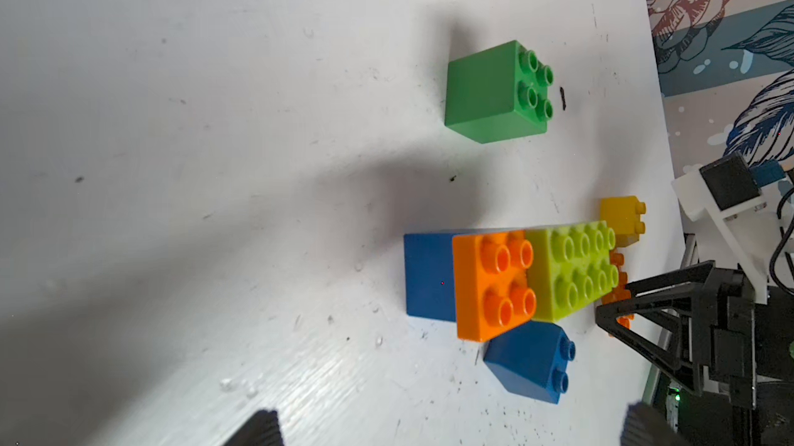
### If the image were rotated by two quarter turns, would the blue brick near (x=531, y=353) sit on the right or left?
Left

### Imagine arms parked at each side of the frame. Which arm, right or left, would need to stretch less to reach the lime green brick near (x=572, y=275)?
Right

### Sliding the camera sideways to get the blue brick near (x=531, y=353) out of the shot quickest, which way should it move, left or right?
Left

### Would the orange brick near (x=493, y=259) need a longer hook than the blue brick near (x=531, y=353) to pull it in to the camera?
No

